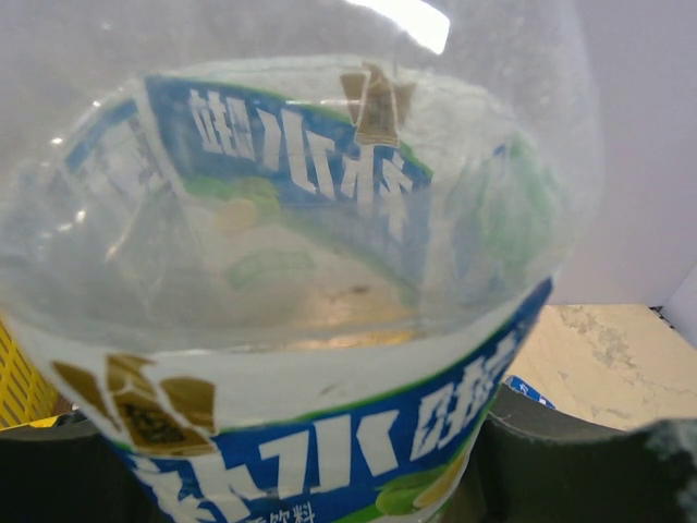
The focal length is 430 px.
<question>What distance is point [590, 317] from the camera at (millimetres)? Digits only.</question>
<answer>866</answer>
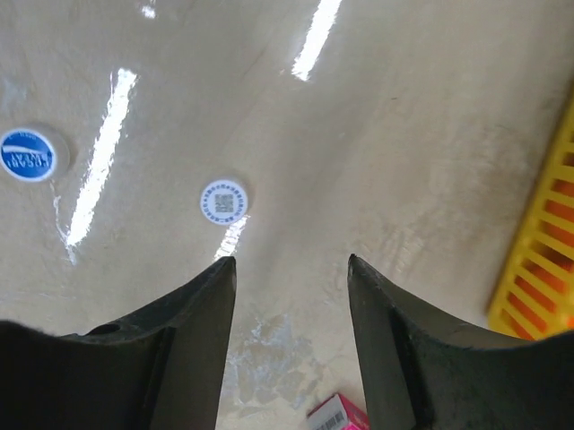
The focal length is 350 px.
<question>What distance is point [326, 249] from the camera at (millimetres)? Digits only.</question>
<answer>248</answer>
